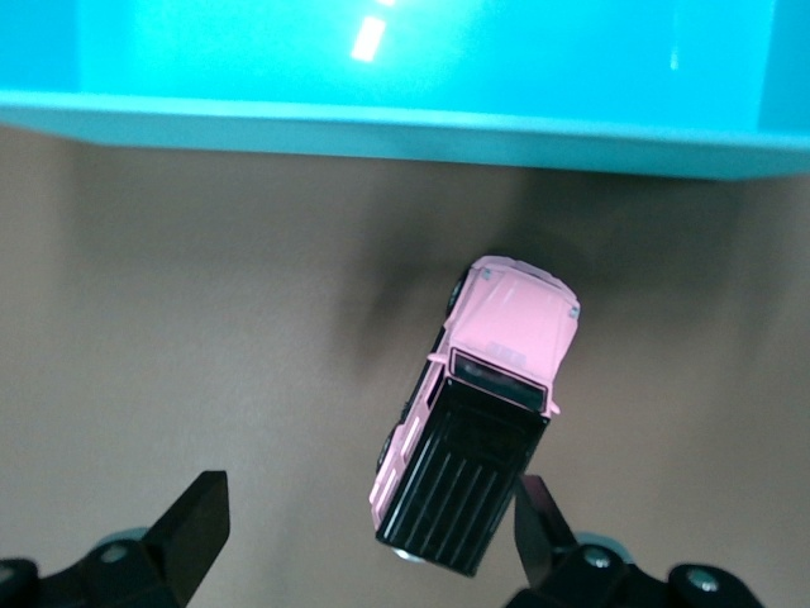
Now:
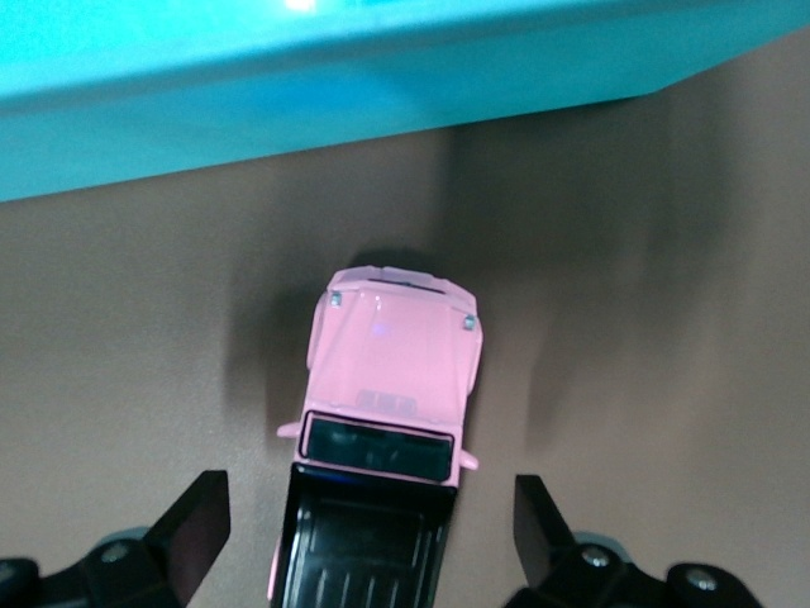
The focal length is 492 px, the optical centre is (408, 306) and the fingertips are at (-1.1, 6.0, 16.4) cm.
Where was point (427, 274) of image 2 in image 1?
[542, 270]
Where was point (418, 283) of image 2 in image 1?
[542, 276]
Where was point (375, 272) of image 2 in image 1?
[512, 262]
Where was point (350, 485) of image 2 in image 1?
[481, 399]
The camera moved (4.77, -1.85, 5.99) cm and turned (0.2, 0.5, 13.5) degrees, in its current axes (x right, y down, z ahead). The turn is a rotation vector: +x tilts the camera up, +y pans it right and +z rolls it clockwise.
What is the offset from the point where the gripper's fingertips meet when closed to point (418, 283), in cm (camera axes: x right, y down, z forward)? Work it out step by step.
In image 1: (542, 276)
Lens distortion: small
With the camera's turn undone = (542, 276) rotated by (-0.2, -0.5, -13.5) degrees = (527, 248)
Shift in x = 527 - 418 = 109 px
Pixels from centre = 527 - 408 = 119 px
Depth = (focal length × move right - pixels from centre × move ahead) / shift = (492 × 4.77 - 119 × 5.99) / 109 = (2346.84 - 712.81) / 109 = 1634.03 / 109 = 15.0 cm
Right of the camera = (x - centre x) × depth / focal length = (418 - 408) × 15.0 / 492 = 0.3 cm
Down from the camera = (y - centre y) × depth / focal length = (283 - 306) × 15.0 / 492 = -0.7 cm
Offset = (right, down, depth) - fingertips = (0.3, -0.7, 15.0) - (-1.1, 6.0, 16.4) = (1.4, -6.7, -1.4) cm
Between the fingers? no
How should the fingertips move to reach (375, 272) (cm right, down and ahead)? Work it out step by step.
In image 1: (512, 262)
Lens distortion: small
With the camera's turn undone = (512, 262) rotated by (-0.2, -0.5, -13.5) degrees = (495, 241)
Shift in x = 495 - 375 = 120 px
Pixels from centre = 495 - 408 = 87 px
Depth = (focal length × move right - pixels from centre × move ahead) / shift = (492 × 4.77 - 87 × 5.99) / 120 = (2346.84 - 521.13) / 120 = 1825.71 / 120 = 15.2 cm
Right of the camera = (x - centre x) × depth / focal length = (375 - 408) × 15.2 / 492 = -1.0 cm
Down from the camera = (y - centre y) × depth / focal length = (272 - 306) × 15.2 / 492 = -1.1 cm
Offset = (right, down, depth) - fingertips = (-1.0, -1.1, 15.2) - (-1.1, 6.0, 16.4) = (0.1, -7.1, -1.2) cm
Between the fingers? no
